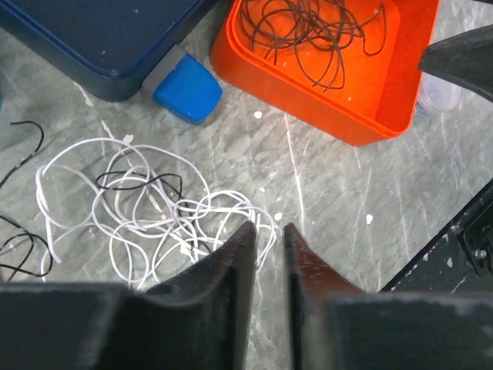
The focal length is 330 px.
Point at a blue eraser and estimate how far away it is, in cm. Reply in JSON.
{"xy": [182, 86], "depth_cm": 25.5}
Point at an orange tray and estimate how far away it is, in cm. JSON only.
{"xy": [359, 119], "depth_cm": 28.8}
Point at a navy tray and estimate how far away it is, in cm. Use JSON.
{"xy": [102, 38], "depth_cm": 24.8}
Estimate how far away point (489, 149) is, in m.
0.45
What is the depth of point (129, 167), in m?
0.26
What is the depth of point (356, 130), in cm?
30.9
